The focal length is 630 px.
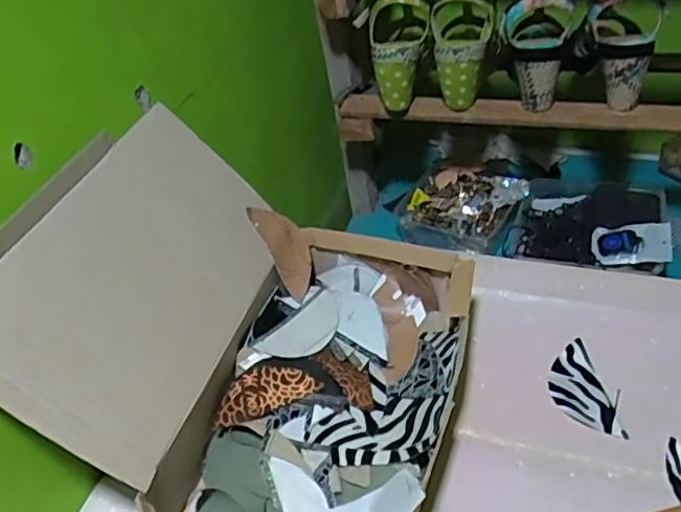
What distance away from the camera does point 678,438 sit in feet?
1.850

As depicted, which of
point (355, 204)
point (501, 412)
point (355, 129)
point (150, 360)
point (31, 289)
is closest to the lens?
point (31, 289)

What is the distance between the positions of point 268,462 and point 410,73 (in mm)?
506

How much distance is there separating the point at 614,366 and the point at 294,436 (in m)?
0.321

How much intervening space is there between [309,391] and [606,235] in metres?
0.488

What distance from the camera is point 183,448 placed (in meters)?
0.533

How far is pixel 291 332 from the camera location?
633 millimetres

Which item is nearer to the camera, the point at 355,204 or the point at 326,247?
the point at 326,247

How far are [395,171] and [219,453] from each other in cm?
77.0

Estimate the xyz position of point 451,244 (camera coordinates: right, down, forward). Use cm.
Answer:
(16.1, -1.7, 91.3)

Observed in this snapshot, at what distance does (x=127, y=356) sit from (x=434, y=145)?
31.14 inches

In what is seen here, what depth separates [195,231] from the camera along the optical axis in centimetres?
61.5

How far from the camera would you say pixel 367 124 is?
2.886ft

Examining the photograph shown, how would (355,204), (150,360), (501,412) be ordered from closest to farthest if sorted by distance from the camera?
1. (150,360)
2. (501,412)
3. (355,204)

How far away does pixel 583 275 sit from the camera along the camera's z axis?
69.9 centimetres

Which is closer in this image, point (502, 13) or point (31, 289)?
point (31, 289)

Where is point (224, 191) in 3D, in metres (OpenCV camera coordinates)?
(-0.117, -0.066, 0.639)

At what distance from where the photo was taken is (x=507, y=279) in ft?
2.354

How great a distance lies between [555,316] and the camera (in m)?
0.675

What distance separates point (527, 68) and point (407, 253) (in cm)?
27.5

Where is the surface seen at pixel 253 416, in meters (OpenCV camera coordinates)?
(-0.080, 0.148, 0.588)

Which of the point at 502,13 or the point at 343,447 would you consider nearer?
the point at 343,447

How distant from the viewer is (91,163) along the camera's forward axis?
0.550 meters
